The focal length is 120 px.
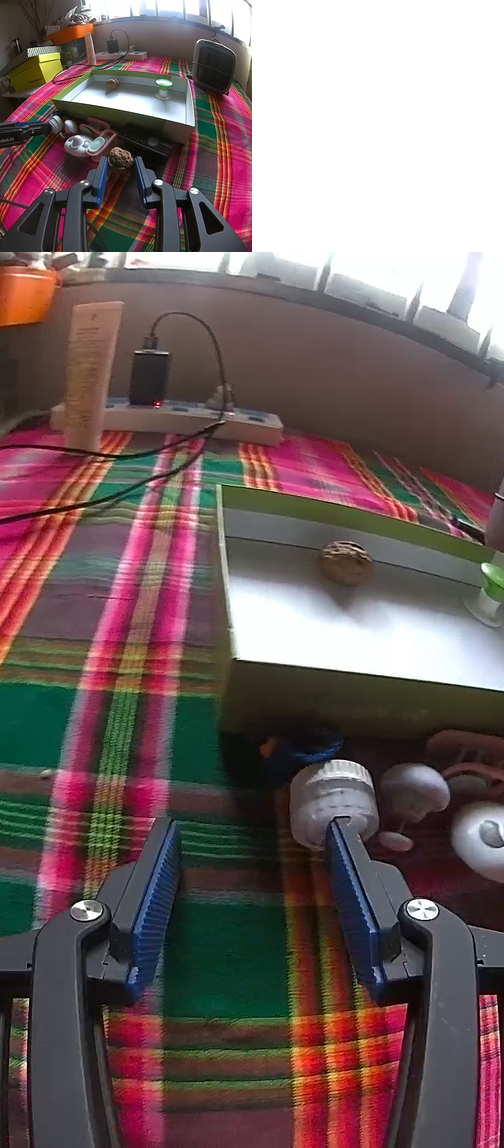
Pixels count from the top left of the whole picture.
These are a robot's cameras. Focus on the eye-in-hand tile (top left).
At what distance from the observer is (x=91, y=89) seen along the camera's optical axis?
273mm

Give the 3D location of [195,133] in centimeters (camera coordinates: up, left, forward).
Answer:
(-1.0, -10.9, 16.3)

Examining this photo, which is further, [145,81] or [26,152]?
[145,81]

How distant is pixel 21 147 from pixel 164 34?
0.695 meters

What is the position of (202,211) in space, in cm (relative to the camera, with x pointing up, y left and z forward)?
(-5.1, -4.8, 4.7)

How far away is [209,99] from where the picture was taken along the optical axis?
224 millimetres

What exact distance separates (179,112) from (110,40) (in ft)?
1.521

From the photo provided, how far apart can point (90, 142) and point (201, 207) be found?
13.7cm

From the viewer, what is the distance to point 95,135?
0.517ft

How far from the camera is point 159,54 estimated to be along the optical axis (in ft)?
1.702

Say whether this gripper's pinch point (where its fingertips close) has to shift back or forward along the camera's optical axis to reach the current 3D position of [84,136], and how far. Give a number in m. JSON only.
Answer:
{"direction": "forward", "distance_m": 0.027}

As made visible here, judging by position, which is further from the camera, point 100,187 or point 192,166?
point 192,166

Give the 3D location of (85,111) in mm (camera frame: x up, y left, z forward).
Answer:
(24, 63, 179)

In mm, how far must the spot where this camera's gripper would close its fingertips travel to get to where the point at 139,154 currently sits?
29

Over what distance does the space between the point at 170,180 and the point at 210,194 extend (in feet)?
0.189

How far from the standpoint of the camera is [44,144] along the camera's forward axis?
166 mm

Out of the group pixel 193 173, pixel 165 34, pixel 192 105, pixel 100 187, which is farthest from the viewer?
pixel 165 34

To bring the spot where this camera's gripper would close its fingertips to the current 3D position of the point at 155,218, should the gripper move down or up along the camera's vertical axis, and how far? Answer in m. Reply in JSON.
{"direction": "down", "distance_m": 0.052}

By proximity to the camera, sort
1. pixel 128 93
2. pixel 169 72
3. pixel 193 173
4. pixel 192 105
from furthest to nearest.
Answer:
pixel 169 72 → pixel 128 93 → pixel 192 105 → pixel 193 173

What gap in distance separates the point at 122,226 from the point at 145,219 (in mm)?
24

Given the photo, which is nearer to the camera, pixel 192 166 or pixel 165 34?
pixel 192 166

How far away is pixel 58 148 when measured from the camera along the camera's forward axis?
0.525ft

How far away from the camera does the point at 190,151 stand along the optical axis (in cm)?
14.2

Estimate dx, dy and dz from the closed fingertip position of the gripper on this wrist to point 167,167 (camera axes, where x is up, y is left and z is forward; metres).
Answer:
(-0.008, -0.056, 0.004)

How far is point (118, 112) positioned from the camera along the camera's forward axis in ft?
0.510

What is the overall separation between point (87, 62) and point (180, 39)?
475mm

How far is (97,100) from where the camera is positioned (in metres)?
0.236
